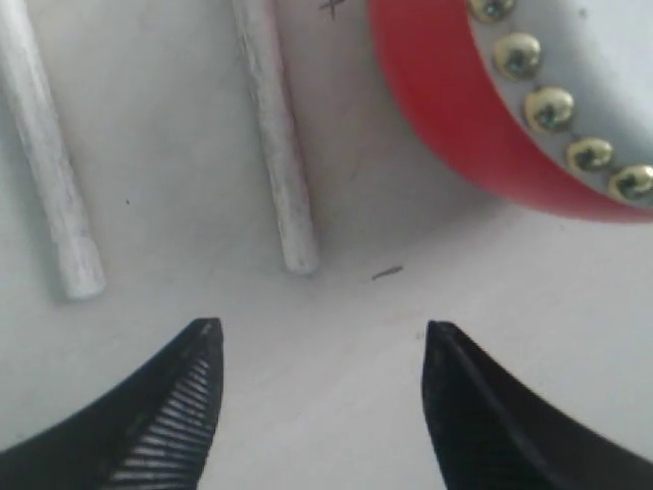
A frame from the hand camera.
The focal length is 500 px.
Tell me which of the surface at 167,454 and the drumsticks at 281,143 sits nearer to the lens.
the surface at 167,454

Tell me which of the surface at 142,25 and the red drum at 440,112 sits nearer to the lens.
the red drum at 440,112

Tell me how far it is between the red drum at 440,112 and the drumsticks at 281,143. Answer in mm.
75 millimeters

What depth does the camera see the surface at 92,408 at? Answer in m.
0.077 meters

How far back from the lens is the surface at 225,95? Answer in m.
0.187 meters

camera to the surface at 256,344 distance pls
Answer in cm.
20.8 centimeters

